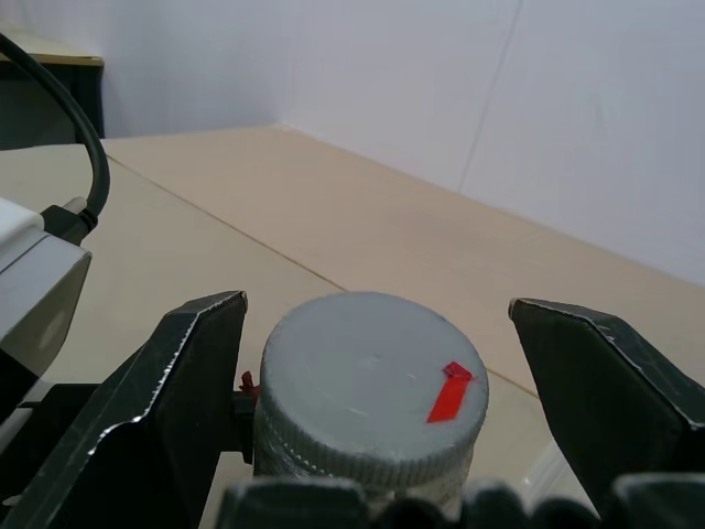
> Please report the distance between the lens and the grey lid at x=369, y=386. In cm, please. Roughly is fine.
8
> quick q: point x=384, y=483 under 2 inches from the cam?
no
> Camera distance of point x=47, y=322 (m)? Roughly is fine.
0.10
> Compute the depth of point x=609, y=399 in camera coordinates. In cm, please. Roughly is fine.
7
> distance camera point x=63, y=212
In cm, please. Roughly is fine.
13
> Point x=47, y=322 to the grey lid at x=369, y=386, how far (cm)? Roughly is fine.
8
